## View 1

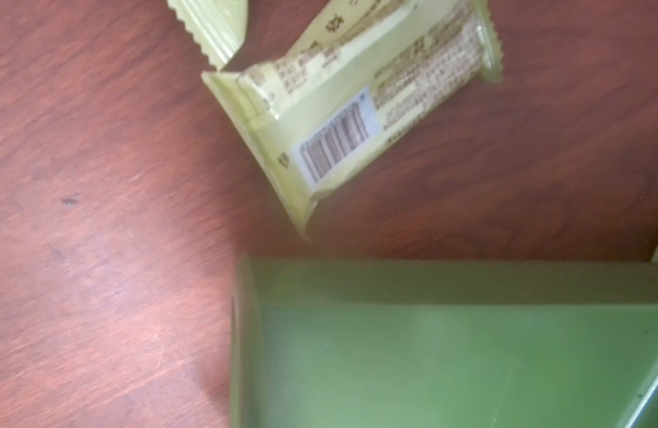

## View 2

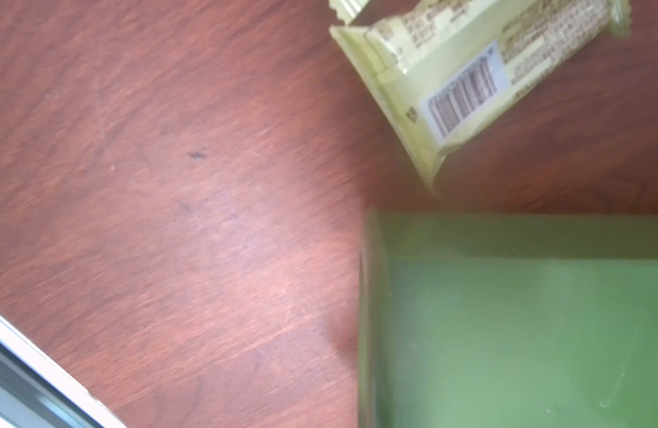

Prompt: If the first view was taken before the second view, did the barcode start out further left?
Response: yes

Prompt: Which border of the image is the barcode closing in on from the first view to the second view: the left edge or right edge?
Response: right edge

